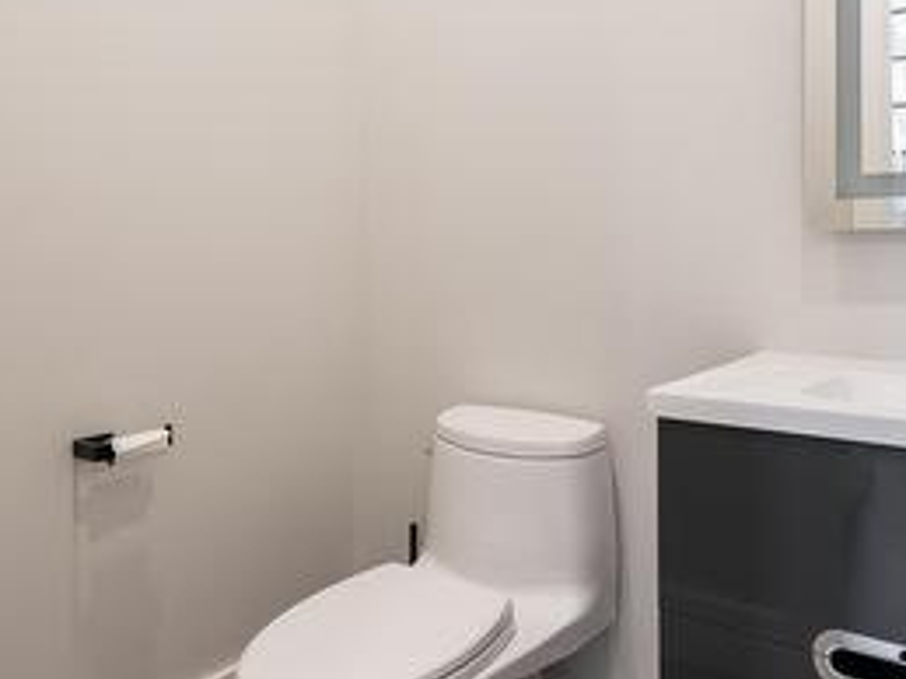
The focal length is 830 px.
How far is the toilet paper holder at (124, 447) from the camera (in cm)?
149.2
